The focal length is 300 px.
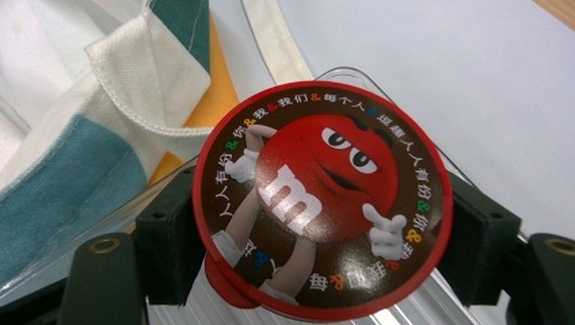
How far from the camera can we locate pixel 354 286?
6.7 cm

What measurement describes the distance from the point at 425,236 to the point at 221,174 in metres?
0.053

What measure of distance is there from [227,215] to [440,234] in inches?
2.07

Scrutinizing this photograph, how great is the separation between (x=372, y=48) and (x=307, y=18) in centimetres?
5.2

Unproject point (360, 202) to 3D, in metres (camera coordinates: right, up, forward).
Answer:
(0.018, -0.010, 0.075)

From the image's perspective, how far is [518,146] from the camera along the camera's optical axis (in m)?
0.185

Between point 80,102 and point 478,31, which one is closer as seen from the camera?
point 80,102

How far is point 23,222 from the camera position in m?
0.094

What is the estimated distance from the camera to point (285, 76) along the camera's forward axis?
0.198 meters

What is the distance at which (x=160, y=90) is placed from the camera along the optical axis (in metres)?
0.112

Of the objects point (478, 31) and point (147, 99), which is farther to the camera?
point (478, 31)

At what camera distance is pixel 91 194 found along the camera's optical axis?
0.108 metres

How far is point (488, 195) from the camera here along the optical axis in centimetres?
17.4

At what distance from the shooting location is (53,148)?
90mm

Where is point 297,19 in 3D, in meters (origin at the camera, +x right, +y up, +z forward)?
(0.008, 0.104, 0.214)

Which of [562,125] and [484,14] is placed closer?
[562,125]

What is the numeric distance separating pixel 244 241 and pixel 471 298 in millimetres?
56

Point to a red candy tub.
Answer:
(319, 203)
